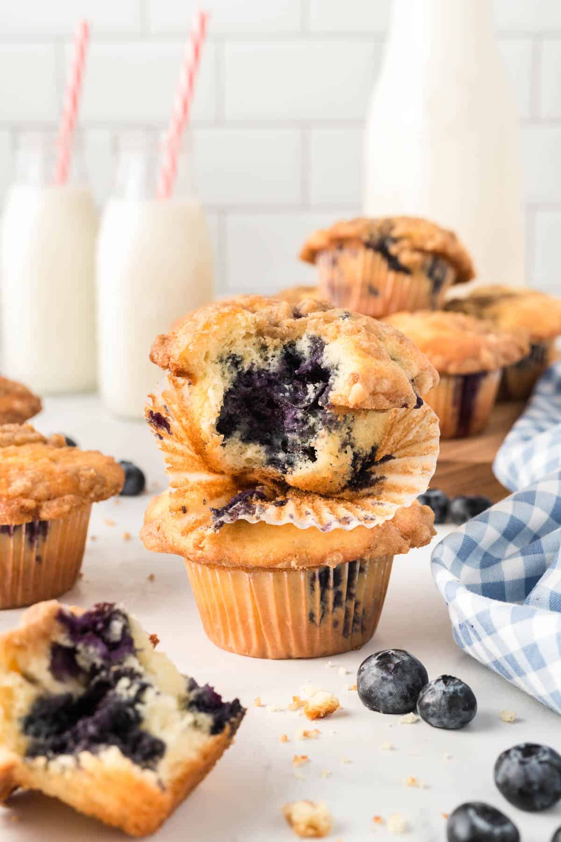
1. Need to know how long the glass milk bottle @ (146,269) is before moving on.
133 mm
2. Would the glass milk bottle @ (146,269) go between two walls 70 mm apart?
Yep
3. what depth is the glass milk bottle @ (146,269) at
747 mm
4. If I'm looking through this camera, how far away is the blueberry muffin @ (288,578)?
472 mm
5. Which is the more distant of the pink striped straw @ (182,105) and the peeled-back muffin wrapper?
The pink striped straw
